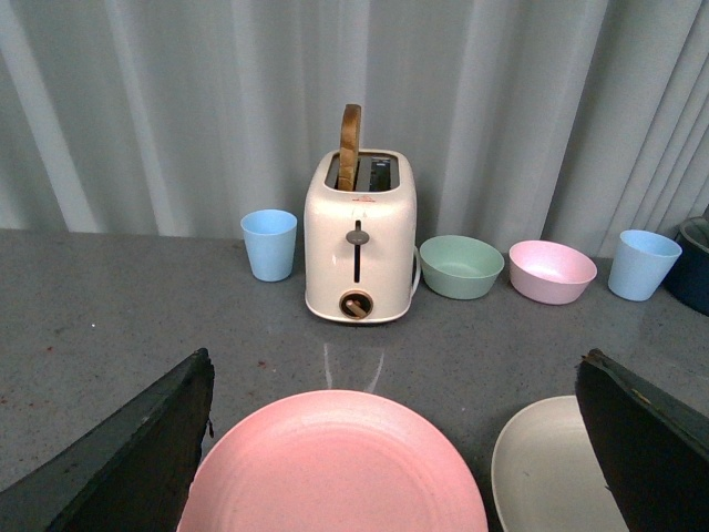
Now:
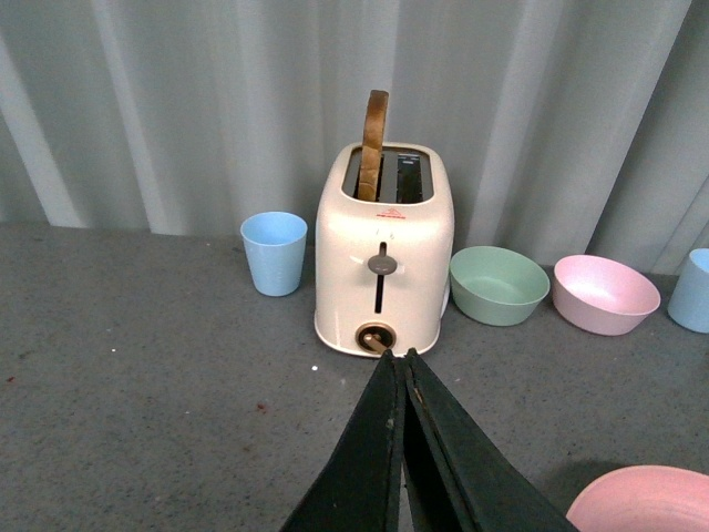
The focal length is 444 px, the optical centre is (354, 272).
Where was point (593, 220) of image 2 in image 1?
[542, 210]
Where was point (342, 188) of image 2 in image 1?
[325, 183]
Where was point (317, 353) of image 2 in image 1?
[308, 323]
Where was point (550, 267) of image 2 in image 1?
[506, 252]
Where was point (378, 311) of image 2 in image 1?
[357, 281]
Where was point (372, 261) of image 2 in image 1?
[349, 234]
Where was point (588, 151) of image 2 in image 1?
[532, 151]
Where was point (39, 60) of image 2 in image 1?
[67, 86]
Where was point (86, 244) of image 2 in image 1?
[103, 245]
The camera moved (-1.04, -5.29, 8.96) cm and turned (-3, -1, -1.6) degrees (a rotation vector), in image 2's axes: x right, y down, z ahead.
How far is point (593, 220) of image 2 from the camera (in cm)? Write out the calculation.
Match in image 1: (542, 210)
Lens distortion: small
With the camera's turn undone = (542, 210) rotated by (3, 1, 1.6) degrees = (555, 191)
Disparity in x = 555 - 593 = -38 px
Pixels from centre = 555 - 354 = 201 px
Depth = (focal length × move right - pixels from centre × move ahead) / disparity = (444 × (-1.04) - 201 × 8.96) / (-38) = (-461.76 - 1800.96) / (-38) = -2262.72 / (-38) = 59.5 cm
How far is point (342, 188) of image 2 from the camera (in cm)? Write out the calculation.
Match in image 1: (325, 183)
Lens distortion: small
With the camera's turn undone = (325, 183) rotated by (3, 1, 1.6) degrees = (335, 158)
Disparity in y = 158 - 188 = -30 px
Pixels from centre = 158 - 272 = -114 px
Depth = (focal length × move down - pixels from centre × move ahead) / disparity = (444 × (-5.29) - (-114) × 8.96) / (-30) = (-2348.76 - (-1021.44)) / (-30) = -1327.32 / (-30) = 44.2 cm
